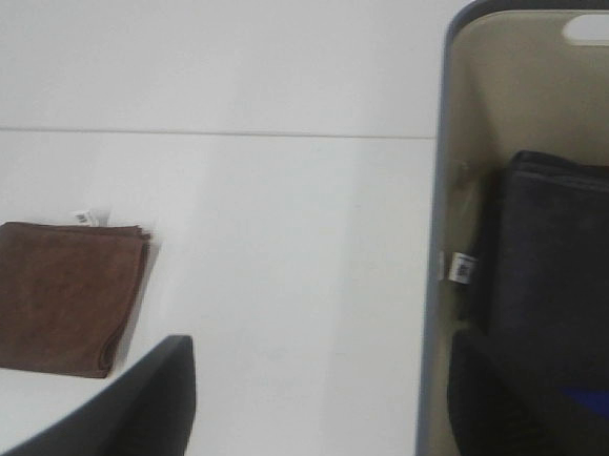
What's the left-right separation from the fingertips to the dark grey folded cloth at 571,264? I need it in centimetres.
Right 21.1 cm
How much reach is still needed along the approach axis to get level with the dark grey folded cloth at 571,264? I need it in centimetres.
28.7 cm
